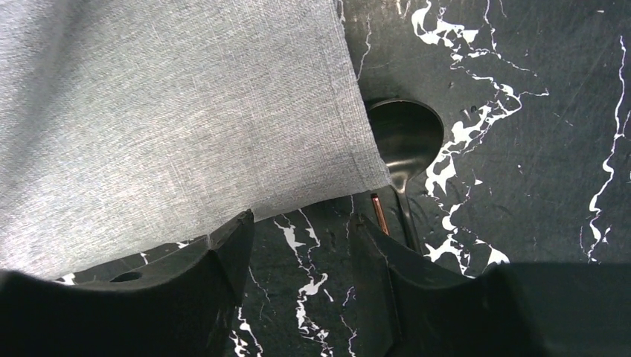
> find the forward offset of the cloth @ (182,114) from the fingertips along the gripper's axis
2 inches
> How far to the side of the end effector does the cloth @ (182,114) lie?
2 inches left
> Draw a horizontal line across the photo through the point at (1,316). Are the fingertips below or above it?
above
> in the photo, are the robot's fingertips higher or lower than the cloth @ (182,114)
lower
